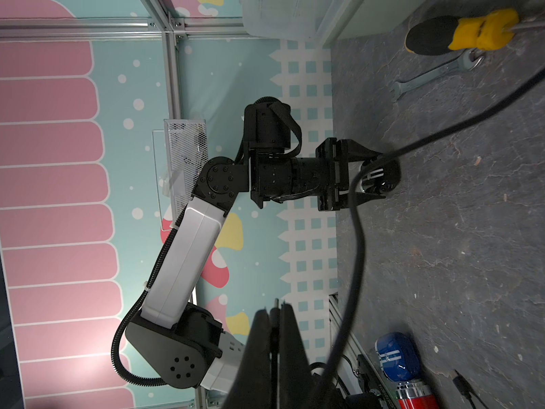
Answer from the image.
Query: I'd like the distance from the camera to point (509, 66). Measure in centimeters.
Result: 18.7 centimeters
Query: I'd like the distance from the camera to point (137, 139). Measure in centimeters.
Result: 62.9 centimeters
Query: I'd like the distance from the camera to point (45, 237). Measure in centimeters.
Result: 64.6 centimeters
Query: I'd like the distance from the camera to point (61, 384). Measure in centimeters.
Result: 70.1 centimeters
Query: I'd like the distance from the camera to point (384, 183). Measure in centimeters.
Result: 33.5 centimeters
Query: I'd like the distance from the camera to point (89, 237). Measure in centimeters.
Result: 65.4 centimeters
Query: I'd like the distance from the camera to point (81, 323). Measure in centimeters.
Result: 68.3 centimeters
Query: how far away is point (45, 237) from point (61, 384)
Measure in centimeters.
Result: 42.3 centimeters
